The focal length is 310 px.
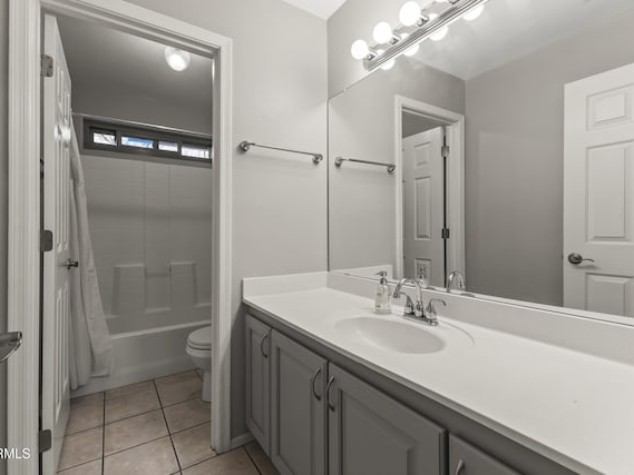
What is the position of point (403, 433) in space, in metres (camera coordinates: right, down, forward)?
(0.21, 0.47, 0.75)

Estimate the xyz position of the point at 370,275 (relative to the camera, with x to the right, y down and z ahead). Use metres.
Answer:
(0.29, 0.20, 1.66)

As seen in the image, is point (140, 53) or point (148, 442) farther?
point (140, 53)

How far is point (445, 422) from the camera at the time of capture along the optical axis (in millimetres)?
678

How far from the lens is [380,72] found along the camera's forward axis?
1593 millimetres

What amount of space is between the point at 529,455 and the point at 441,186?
1023 millimetres

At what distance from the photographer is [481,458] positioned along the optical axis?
60 cm

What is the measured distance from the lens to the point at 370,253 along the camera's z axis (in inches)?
67.0

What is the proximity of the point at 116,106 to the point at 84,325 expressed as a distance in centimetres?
183

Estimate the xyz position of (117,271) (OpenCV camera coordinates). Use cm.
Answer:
(-164, 28, 245)

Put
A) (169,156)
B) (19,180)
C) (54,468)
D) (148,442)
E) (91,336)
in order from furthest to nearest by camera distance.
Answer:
(169,156) > (91,336) > (148,442) > (54,468) > (19,180)

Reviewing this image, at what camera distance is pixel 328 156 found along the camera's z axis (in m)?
1.87

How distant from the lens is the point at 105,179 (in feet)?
7.90

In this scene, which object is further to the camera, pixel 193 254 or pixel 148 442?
pixel 193 254

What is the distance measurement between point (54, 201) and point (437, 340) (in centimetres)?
160

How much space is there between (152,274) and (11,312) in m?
1.55

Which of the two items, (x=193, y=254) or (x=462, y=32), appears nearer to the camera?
(x=462, y=32)

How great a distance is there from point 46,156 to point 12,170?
0.15m

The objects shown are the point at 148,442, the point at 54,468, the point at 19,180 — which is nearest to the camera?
the point at 19,180

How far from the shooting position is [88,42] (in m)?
1.98

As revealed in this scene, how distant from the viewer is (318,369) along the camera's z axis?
3.39 feet

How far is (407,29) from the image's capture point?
140 cm

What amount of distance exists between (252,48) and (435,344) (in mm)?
1640
